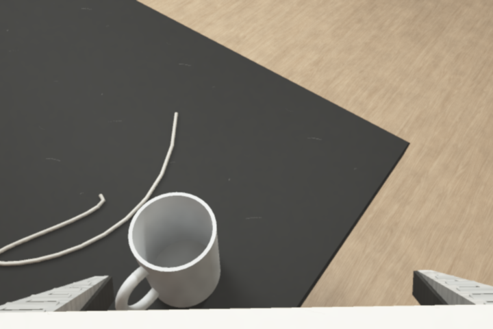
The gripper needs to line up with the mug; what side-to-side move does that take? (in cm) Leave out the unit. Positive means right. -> -9.7
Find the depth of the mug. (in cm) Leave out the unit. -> 42.2
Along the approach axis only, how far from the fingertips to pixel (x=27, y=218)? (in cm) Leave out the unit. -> 30.1
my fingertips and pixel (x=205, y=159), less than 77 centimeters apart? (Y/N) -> Y
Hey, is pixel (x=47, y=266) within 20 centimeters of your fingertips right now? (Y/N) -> N
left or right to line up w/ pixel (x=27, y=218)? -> left
